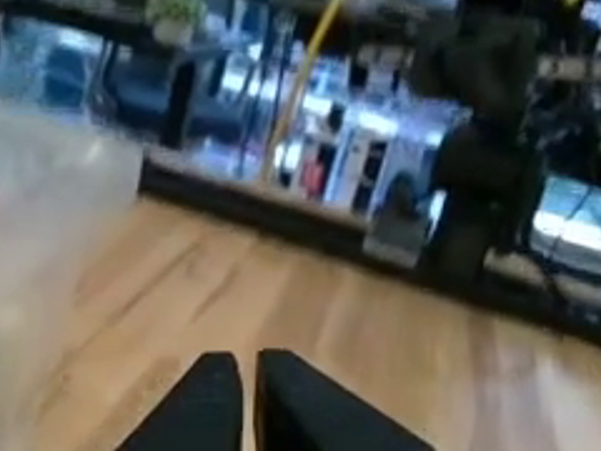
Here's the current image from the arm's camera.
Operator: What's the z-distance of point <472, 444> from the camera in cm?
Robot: 50.5
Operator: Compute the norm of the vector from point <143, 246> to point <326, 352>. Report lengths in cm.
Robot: 18.2
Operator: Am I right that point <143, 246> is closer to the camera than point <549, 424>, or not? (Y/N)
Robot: N
